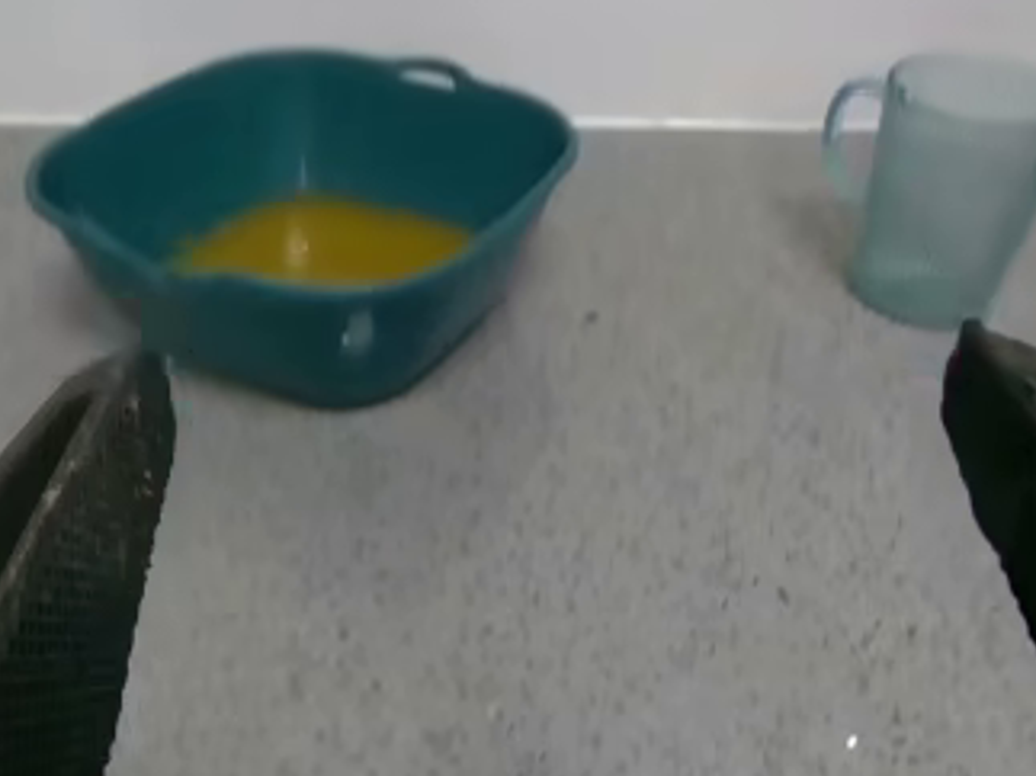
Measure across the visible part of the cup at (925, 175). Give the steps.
Physical size ~ 12.7 cm
Edges: (867, 303), (981, 55)
Apparent size = sqrt((981 - 867)**2 + (303 - 55)**2) = 273 px
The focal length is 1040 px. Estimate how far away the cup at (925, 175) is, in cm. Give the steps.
Distance = focal length * physical size / apparent size = 1040 * 12.7 / 273 = 48.4 cm
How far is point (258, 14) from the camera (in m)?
0.639
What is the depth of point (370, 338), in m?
0.405
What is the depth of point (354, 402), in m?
0.444
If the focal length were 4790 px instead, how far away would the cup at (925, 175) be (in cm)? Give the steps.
Distance = focal length * physical size / apparent size = 4790 * 12.7 / 273 = 222.8 cm
